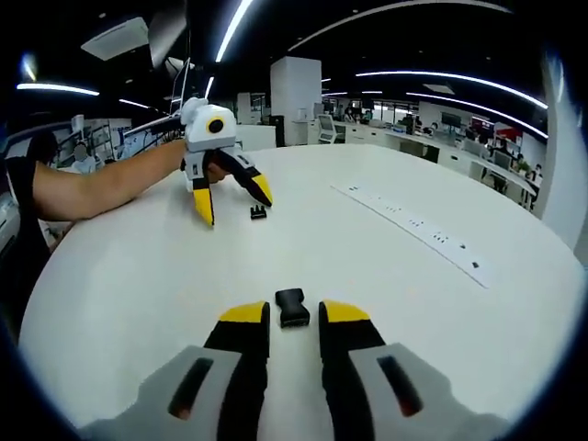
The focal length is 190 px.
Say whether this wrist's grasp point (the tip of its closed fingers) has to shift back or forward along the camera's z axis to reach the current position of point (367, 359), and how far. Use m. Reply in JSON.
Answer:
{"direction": "back", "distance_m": 0.074}

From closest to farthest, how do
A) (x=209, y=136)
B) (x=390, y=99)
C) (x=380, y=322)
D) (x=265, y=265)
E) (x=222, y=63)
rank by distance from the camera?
(x=380, y=322), (x=265, y=265), (x=209, y=136), (x=222, y=63), (x=390, y=99)

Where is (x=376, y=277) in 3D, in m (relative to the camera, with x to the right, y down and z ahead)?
(0.071, 0.050, 0.148)

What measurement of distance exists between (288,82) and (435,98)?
4.227 m

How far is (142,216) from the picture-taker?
25.3cm

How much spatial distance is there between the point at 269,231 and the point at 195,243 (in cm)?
8.6

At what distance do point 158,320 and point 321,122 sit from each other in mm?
3643

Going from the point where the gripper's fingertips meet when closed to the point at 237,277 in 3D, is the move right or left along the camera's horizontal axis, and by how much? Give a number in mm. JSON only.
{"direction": "left", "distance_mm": 58}

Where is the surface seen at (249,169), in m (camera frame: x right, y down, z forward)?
(-0.063, -0.071, 0.268)

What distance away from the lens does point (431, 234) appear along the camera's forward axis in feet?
0.645

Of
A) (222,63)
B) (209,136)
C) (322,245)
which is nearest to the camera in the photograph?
(322,245)

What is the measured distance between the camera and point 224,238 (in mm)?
202

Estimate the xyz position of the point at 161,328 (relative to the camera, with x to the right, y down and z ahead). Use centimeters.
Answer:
(-9.8, 8.2, 10.1)

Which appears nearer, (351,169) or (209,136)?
(209,136)

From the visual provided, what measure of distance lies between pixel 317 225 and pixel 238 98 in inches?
237.93

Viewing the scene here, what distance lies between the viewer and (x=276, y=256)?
0.178 m

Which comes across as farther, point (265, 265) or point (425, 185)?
point (425, 185)

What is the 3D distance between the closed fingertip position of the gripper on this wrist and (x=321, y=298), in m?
0.013

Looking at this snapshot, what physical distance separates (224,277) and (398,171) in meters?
0.471

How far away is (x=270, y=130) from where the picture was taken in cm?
194.3

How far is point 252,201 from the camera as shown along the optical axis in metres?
0.283

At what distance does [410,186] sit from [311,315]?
13.44 inches

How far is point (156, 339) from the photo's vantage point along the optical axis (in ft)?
0.302

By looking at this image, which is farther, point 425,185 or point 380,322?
point 425,185

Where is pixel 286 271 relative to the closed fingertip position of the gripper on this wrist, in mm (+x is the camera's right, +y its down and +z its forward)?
(-17, -10, 33)

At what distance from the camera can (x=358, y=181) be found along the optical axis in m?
0.354

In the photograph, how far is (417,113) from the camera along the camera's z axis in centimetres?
412.1
